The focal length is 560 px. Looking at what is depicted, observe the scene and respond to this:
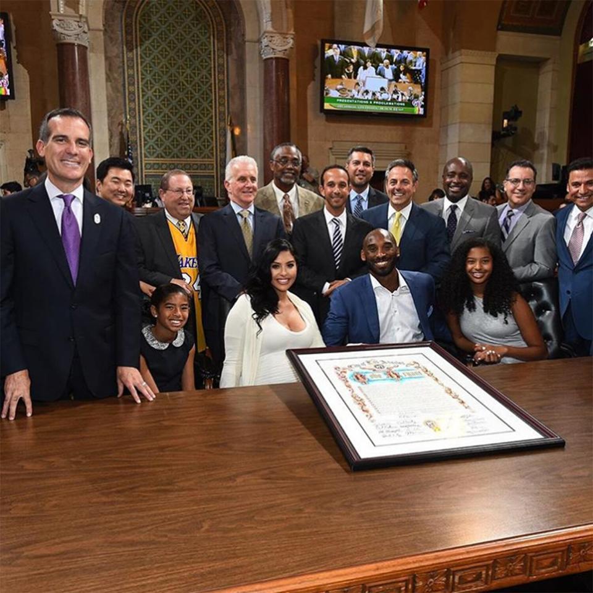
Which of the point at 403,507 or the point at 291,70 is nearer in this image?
the point at 403,507

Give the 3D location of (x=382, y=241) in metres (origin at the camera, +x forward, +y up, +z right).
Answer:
(2.82, 0.28, 0.43)

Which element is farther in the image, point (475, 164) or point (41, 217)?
point (475, 164)

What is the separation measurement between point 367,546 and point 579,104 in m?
12.2

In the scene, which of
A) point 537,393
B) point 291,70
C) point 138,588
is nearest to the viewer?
point 138,588

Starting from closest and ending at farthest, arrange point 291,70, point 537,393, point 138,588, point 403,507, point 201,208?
point 138,588
point 403,507
point 537,393
point 201,208
point 291,70

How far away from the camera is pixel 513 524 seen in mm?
1078

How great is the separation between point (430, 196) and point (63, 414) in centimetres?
886

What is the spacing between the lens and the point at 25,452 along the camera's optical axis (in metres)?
1.38

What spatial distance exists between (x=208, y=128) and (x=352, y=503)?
9.28 meters

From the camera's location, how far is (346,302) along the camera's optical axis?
9.34 ft

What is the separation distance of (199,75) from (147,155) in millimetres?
1629

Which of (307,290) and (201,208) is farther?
(201,208)

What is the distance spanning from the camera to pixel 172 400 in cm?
178

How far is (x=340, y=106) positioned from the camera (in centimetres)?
968

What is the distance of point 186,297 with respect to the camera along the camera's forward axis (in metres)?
2.82

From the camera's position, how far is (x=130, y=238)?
6.81 feet

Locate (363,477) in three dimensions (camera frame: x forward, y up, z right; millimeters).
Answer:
(1252, -406, 150)

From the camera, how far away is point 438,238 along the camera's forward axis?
3.57 metres

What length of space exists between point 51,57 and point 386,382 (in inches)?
355

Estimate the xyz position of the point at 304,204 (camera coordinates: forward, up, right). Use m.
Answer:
(4.15, 0.68, 0.06)

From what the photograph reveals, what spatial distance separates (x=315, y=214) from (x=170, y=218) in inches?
35.9

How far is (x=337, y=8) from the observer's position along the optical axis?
9688mm
